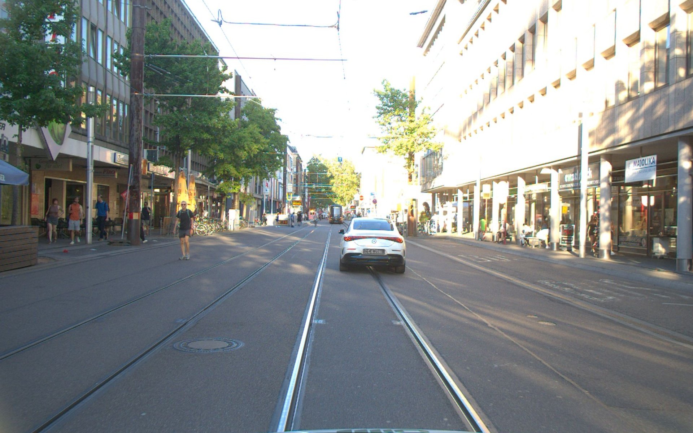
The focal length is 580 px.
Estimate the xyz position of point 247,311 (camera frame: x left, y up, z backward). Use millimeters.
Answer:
(1664, -1487, -9217)

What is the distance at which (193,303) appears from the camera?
993cm

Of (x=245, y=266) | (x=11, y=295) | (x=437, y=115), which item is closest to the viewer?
(x=11, y=295)

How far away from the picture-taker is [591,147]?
22.8 metres

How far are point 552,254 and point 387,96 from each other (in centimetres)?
2495

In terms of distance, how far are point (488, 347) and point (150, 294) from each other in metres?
6.75

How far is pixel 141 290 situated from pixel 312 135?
38891 millimetres

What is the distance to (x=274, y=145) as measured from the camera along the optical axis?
53.9 metres

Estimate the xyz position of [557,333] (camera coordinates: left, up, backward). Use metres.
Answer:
(-2.85, -1.59, -8.09)

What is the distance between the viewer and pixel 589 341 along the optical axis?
7.61 meters

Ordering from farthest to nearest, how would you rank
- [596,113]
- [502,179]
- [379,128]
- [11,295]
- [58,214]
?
[379,128] > [502,179] > [58,214] > [596,113] > [11,295]

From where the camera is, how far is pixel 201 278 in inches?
546

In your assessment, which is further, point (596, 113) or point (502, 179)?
point (502, 179)

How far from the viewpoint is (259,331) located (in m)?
7.58

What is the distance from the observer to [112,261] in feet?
54.7

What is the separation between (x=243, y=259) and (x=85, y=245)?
6.68m

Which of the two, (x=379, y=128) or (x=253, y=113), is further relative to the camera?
(x=253, y=113)

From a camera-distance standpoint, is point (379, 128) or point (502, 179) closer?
point (502, 179)

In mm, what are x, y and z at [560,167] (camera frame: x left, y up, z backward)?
(-9619, 2005, -26946)

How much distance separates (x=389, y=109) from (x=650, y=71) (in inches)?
1137

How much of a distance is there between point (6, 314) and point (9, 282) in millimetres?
3852

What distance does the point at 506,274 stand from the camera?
56.0 feet

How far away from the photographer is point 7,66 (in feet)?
50.3
